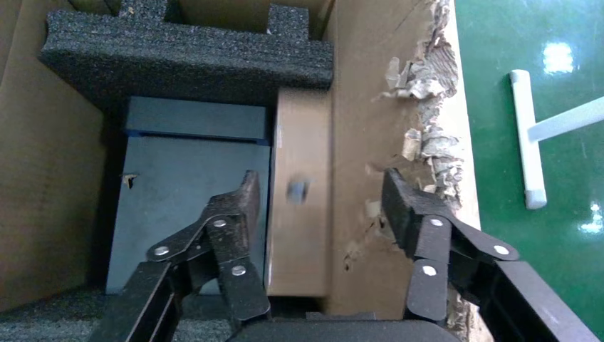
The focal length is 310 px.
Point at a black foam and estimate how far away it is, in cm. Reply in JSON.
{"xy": [127, 55], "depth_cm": 28.7}
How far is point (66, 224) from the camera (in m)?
0.351
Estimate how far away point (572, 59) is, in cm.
113.7
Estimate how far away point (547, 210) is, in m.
1.030
